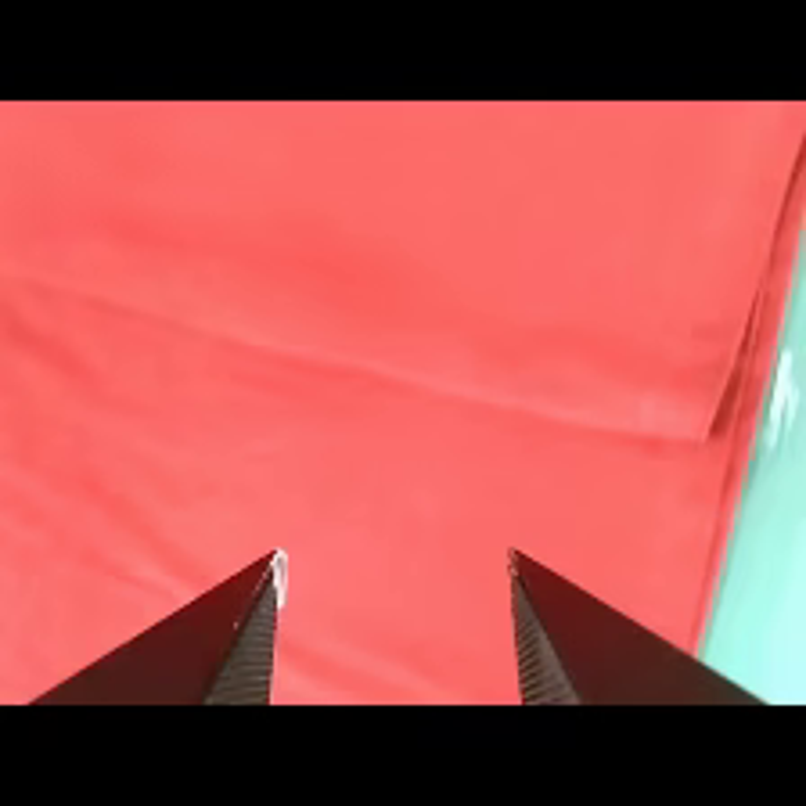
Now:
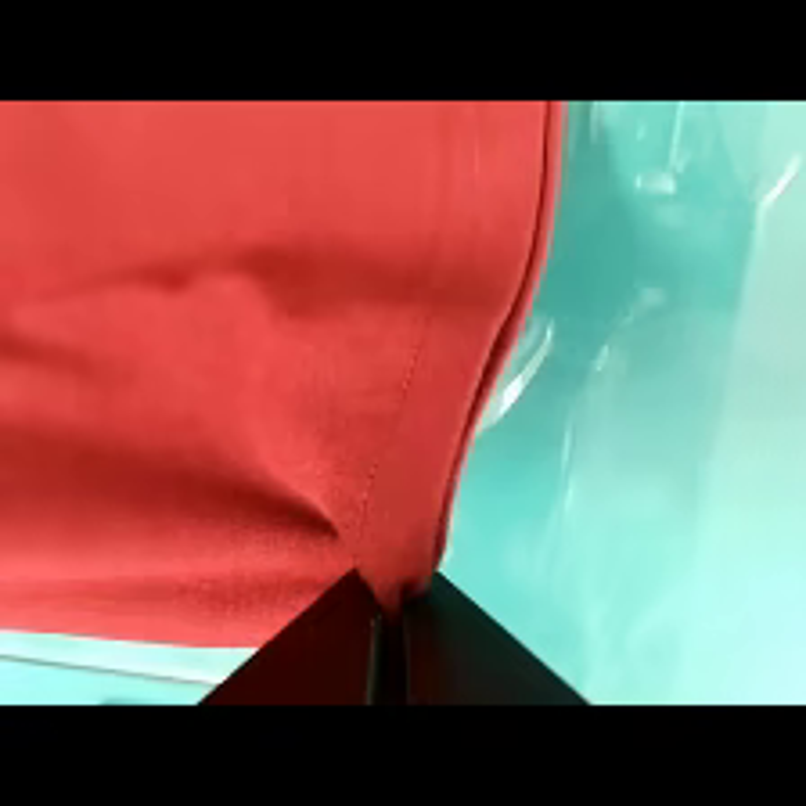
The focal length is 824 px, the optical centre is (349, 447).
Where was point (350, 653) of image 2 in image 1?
on the gripper
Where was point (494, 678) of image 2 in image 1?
on the gripper
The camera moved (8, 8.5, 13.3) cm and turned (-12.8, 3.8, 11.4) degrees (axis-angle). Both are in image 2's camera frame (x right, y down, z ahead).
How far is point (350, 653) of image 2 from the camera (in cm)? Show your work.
Same point in image 1: it moves with the camera, so can't triangulate
Estimated depth: about 11.9 cm
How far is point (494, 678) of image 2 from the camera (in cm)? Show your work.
Same point in image 1: it moves with the camera, so can't triangulate
Estimated depth: about 11.0 cm
